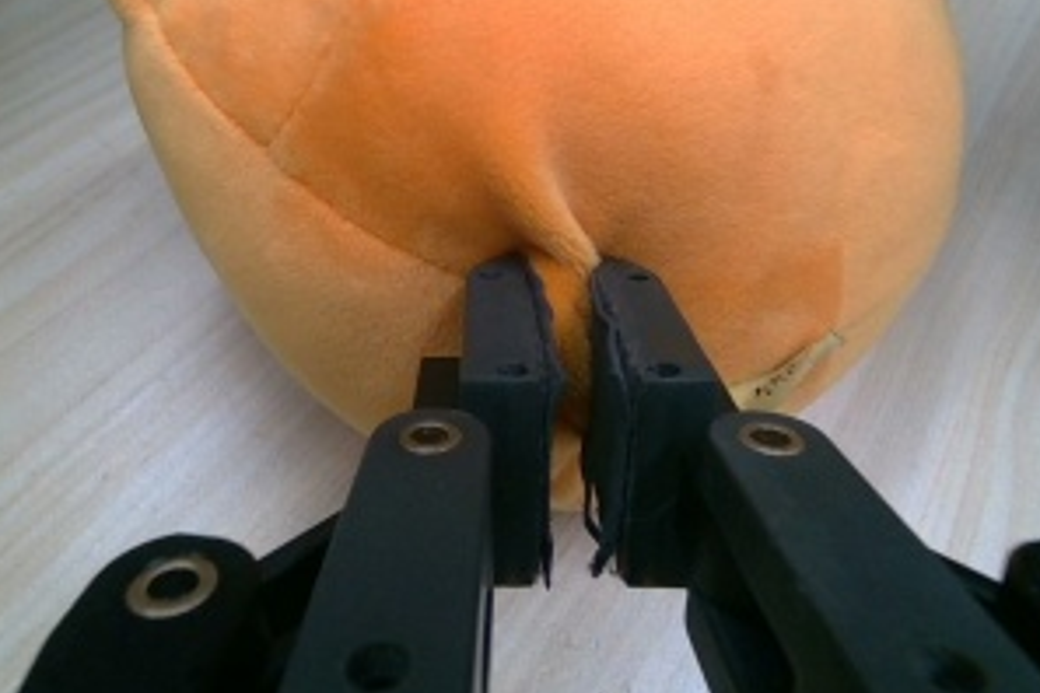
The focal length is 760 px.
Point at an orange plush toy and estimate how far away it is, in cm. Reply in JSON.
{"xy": [660, 71], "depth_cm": 10.5}
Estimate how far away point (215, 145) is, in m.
0.098
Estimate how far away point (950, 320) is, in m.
0.187
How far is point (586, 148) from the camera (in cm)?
9.1
